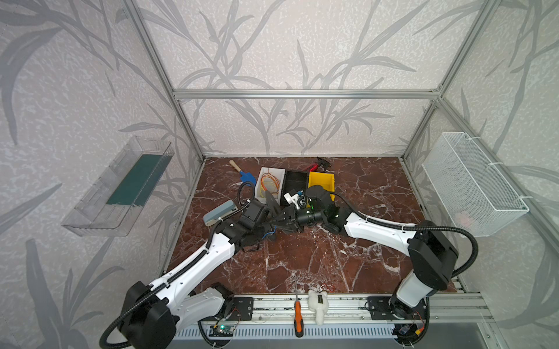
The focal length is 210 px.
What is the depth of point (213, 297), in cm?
61.5
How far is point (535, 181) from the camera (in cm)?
61.0
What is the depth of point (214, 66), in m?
0.89
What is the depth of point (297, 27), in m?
0.79
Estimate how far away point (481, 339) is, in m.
0.71
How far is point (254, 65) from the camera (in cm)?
89.3
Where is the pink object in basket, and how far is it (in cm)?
(463, 217), 74.5 cm
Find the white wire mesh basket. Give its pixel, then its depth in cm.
(481, 198), 63.3 cm
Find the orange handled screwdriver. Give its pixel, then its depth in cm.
(298, 325), 69.9 cm
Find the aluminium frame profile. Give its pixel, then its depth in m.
(412, 94), 0.962 m
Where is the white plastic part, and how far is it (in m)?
(318, 302), 0.735 m
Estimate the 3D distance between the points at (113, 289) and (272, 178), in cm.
71.0
